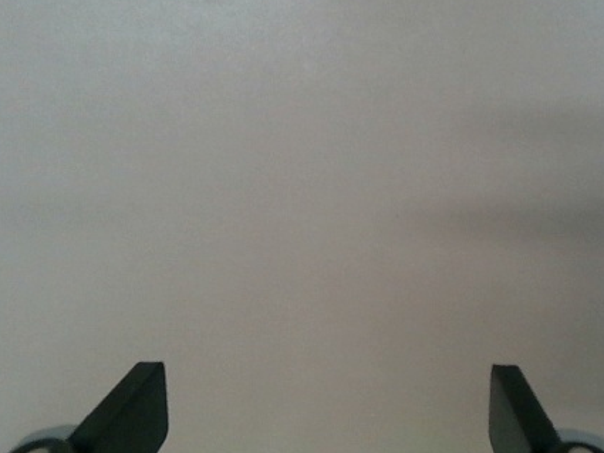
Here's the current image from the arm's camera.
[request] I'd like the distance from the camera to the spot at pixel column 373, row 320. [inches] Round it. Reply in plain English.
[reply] 24 inches, roughly.
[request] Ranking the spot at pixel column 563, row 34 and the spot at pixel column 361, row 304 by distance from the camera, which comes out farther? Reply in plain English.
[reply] The farther one is the spot at pixel column 361, row 304.
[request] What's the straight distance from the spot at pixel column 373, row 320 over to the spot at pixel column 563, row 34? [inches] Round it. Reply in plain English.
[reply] Close to 14 inches.
